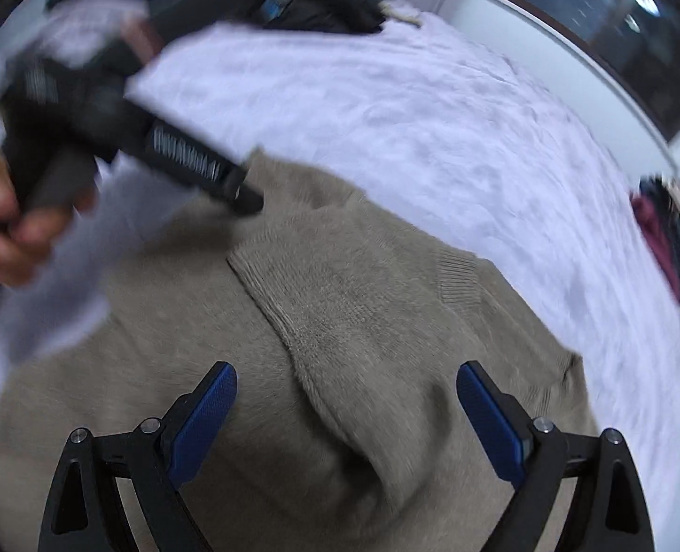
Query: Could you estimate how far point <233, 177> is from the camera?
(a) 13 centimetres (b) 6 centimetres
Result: (a) 13 centimetres
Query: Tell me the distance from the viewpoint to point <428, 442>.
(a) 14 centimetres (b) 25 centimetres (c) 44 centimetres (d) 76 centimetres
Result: (a) 14 centimetres
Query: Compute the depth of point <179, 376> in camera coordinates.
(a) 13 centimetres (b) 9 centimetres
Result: (a) 13 centimetres
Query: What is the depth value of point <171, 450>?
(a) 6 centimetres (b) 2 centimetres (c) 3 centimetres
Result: (a) 6 centimetres
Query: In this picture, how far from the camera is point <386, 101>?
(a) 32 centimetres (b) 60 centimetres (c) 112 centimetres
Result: (a) 32 centimetres
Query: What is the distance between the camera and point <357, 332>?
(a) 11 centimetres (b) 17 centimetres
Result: (b) 17 centimetres
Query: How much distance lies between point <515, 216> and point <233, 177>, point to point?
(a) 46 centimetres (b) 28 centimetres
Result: (b) 28 centimetres
